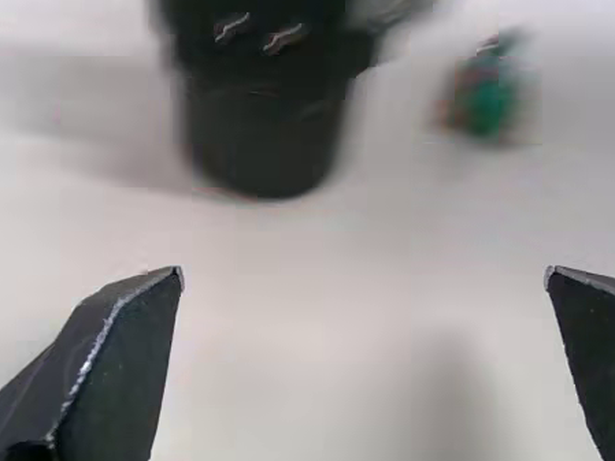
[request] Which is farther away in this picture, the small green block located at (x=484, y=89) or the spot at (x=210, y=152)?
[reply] the small green block located at (x=484, y=89)
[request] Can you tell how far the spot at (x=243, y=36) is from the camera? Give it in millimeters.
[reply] 111 millimeters
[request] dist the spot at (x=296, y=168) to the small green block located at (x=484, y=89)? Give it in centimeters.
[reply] 7.3 centimeters
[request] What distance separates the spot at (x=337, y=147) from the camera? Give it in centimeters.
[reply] 15.1 centimeters
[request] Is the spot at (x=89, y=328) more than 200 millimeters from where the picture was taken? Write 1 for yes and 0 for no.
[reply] 0
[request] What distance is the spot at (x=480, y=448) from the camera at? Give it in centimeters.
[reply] 11.0 centimeters
